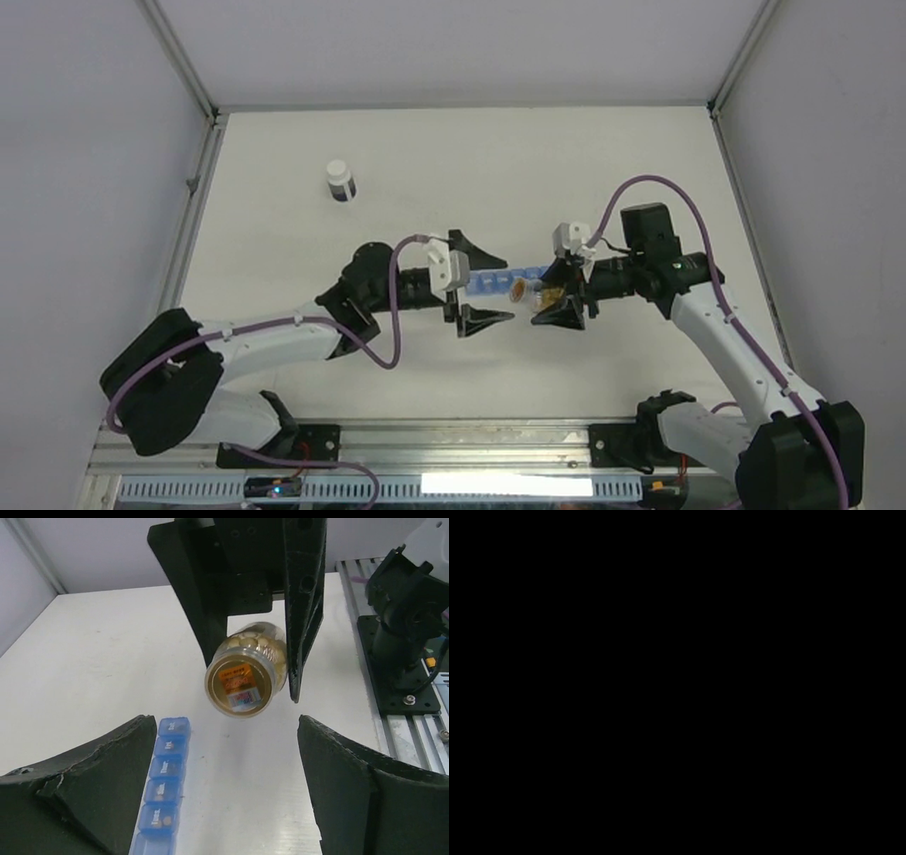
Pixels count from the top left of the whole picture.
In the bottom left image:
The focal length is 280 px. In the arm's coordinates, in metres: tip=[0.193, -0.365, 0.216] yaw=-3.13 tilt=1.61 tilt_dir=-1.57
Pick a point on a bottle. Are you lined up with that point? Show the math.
Bottle: pixel (245, 668)
Where the gripper would land if lowered straight down: (257, 827)
Gap right in the image: about 0.015 m, ignoring height (the point only appears left of the landing spot because of the viewpoint)
Gap up in the image: about 0.020 m
Image right, in the arm's axes = (cos(yaw), sin(yaw)) = (cos(-3.13), sin(-3.13)) = (-1.000, -0.012)
Image up, in the arm's axes = (-sin(yaw), cos(yaw)) = (0.012, -1.000)
Move = gap right * image right + gap up * image up = 0.015 * (-1.000, -0.012) + 0.020 * (0.012, -1.000) = (-0.015, -0.020) m
Goal = tip + move = (0.193, -0.365) + (-0.015, -0.020) = (0.178, -0.385) m
Length of the move = sqrt((-0.015)^2 + (-0.020)^2) = 0.025 m
Lined up (within 0.02 m)? 0.025 >= 0.02, so no
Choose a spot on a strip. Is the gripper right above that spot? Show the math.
Strip: pixel (165, 792)
Where the gripper would land if lowered straight down: (257, 827)
Gap right in the image: about -0.100 m
Gap up in the image: about 0.034 m
Image right, in the arm's axes = (cos(yaw), sin(yaw)) = (cos(-3.13), sin(-3.13)) = (-1.000, -0.012)
Image up, in the arm's axes = (-sin(yaw), cos(yaw)) = (0.012, -1.000)
Move = gap right * image right + gap up * image up = -0.100 * (-1.000, -0.012) + 0.034 * (0.012, -1.000) = (0.100, -0.033) m
Goal = tip + move = (0.193, -0.365) + (0.100, -0.033) = (0.293, -0.398) m
Length of the move = sqrt(0.100^2 + (-0.033)^2) = 0.105 m
Lined up (within 0.02 m)? 0.105 >= 0.02, so no
